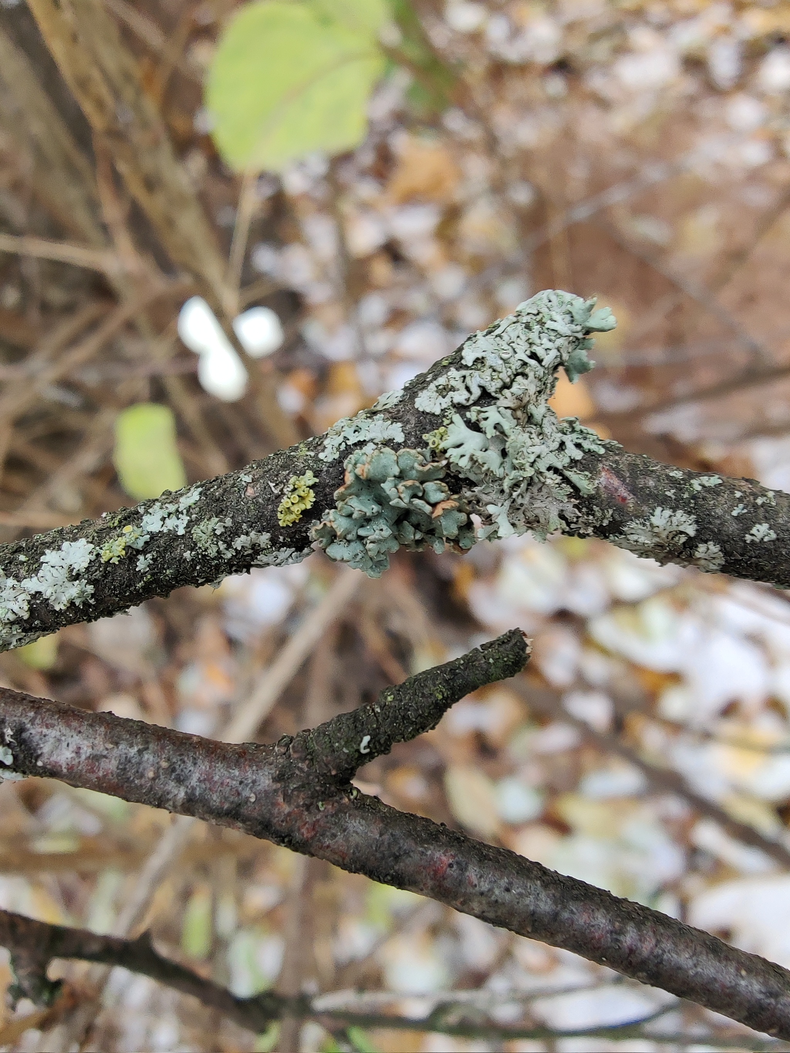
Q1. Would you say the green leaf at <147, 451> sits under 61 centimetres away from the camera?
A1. yep

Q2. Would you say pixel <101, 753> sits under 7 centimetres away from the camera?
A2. nope

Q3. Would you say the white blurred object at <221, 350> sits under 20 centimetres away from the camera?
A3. nope

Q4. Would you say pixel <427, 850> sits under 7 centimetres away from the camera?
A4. nope

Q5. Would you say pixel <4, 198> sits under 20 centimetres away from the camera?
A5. nope

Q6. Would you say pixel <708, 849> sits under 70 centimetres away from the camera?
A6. yep

